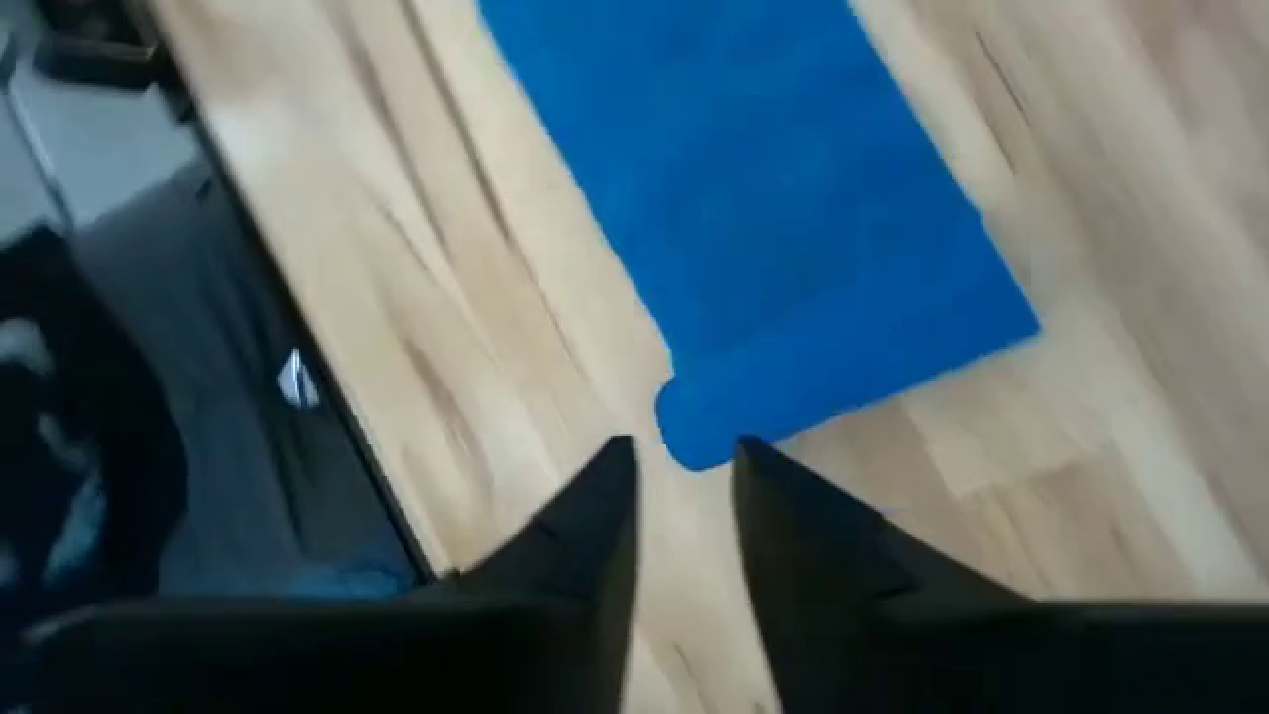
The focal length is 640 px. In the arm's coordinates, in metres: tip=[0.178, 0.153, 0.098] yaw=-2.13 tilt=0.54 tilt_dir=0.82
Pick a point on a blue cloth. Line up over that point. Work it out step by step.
Blue cloth: pixel (786, 215)
Going straight down, the gripper lands at: (834, 339)
Gap right in the picture: about -0.017 m
Gap up in the picture: about 0.037 m
Picture right, in the arm's axes = (cos(yaw), sin(yaw)) = (cos(-2.13), sin(-2.13)) = (-0.531, -0.848)
Picture up, in the arm's axes = (-sin(yaw), cos(yaw)) = (0.848, -0.531)
Move = gap right * picture right + gap up * picture up = -0.017 * (-0.531, -0.848) + 0.037 * (0.848, -0.531) = (0.040, -0.005) m
New position = tip + move = (0.178, 0.153) + (0.040, -0.005) = (0.218, 0.148) m
Distance to move = sqrt(0.040^2 + (-0.005)^2) = 0.040 m
Already lined up (within 0.02 m)? 0.040 >= 0.02, so no
